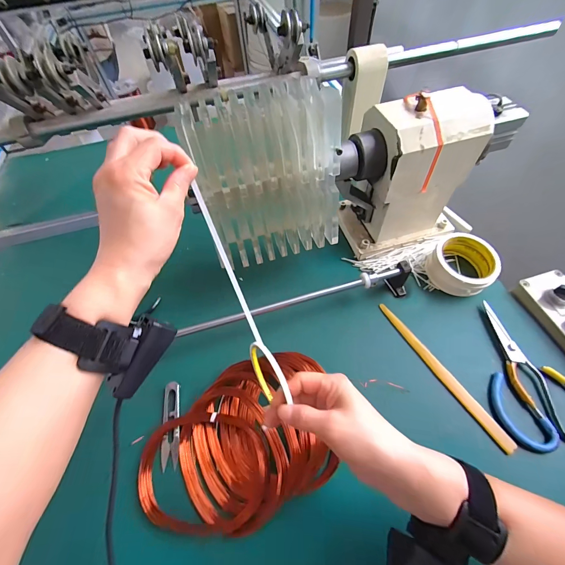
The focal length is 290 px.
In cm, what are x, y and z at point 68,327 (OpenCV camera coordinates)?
(-14.0, 3.0, 18.9)

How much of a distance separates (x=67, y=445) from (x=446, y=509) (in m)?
0.275

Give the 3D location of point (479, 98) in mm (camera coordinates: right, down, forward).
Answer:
(264, -248, 386)

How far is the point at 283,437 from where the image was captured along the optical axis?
1.109ft

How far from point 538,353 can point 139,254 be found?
0.550 m

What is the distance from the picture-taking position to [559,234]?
1109 millimetres

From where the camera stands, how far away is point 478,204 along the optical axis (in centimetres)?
154.7

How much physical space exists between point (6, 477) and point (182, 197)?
0.694 feet

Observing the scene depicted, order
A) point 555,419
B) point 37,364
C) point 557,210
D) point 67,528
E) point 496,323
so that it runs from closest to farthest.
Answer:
point 37,364 → point 67,528 → point 555,419 → point 496,323 → point 557,210

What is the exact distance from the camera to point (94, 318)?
199 millimetres

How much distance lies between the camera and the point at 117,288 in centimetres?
20.8

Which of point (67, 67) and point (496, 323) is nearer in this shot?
point (67, 67)

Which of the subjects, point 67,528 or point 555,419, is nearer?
point 67,528

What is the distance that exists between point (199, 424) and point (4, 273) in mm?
490

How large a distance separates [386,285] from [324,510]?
33.2 cm

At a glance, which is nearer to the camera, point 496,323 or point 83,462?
point 83,462

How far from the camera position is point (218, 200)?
0.347m

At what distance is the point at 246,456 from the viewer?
0.347m

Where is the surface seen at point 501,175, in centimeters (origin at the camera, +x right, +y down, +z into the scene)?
(105.3, -51.3, 138.5)

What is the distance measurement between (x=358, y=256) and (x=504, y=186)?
4.343ft

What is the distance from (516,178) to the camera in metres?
1.303

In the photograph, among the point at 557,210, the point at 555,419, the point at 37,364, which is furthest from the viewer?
the point at 557,210

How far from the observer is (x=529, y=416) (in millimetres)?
369
